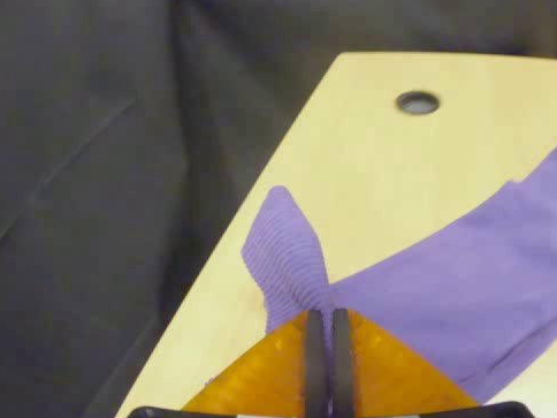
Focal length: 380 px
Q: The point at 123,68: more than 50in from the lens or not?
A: no
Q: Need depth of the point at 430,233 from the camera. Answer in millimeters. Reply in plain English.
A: Along the camera's viewing axis, the point at 430,233 is 289mm out.
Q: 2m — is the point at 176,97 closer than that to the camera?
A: yes
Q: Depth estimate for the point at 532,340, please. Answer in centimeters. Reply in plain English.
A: From the viewpoint of this photo, the point at 532,340 is 19.1cm away.
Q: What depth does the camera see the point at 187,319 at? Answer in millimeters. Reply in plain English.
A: The point at 187,319 appears at a camera distance of 299mm.
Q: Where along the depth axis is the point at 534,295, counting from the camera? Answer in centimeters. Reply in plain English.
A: The depth of the point at 534,295 is 21.3cm.
